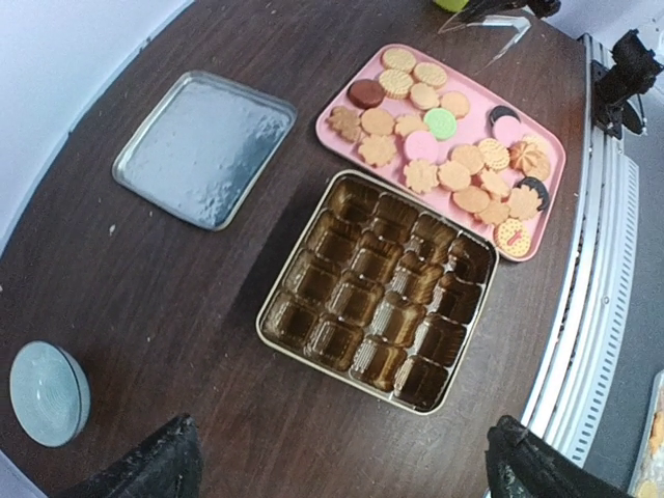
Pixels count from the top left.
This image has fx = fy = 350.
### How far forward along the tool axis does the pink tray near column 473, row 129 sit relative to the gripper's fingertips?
Around 39.0 centimetres forward.

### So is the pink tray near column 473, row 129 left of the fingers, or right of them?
The answer is right.

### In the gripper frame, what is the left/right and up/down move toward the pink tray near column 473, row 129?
The gripper should go 17.0 centimetres right and 7.1 centimetres up.

